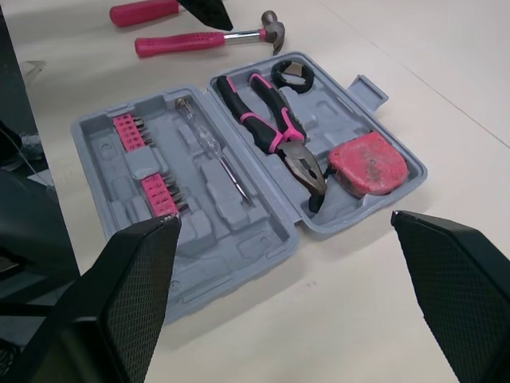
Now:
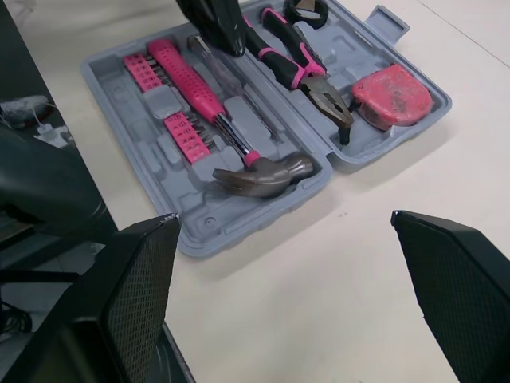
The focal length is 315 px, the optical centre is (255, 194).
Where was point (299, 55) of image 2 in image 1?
[280, 119]
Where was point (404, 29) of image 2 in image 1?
[382, 98]
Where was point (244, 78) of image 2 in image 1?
[223, 141]
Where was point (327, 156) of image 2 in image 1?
[295, 224]
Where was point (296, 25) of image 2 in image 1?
[281, 90]
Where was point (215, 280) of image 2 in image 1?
[171, 349]
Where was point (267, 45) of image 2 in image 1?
[249, 110]
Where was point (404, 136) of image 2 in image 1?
[376, 206]
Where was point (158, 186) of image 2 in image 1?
hidden
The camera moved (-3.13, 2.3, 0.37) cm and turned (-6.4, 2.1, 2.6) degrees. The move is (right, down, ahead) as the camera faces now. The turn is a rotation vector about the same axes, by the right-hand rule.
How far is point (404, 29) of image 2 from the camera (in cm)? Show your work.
Match in image 1: (382, 98)
Lens distortion: small
With the camera's turn undone = (382, 98) rotated by (6.4, -2.1, -2.6) degrees = (368, 54)
Shift in x = 368 - 404 = -36 px
Pixels from centre = 368 - 255 = 113 px
Depth = (focal length * move right - pixels from centre * move ahead) / shift = (315 * (-3.13) - 113 * 0.37) / (-36) = (-985.95 - 41.81) / (-36) = -1027.76 / (-36) = 28.5 cm
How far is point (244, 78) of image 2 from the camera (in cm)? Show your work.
Match in image 1: (223, 141)
Lens distortion: small
With the camera's turn undone = (223, 141) rotated by (6.4, -2.1, -2.6) degrees = (207, 105)
Shift in x = 207 - 244 = -37 px
Pixels from centre = 207 - 255 = -48 px
Depth = (focal length * move right - pixels from centre * move ahead) / shift = (315 * (-3.13) - (-48) * 0.37) / (-37) = (-985.95 - (-17.76)) / (-37) = -968.19 / (-37) = 26.2 cm
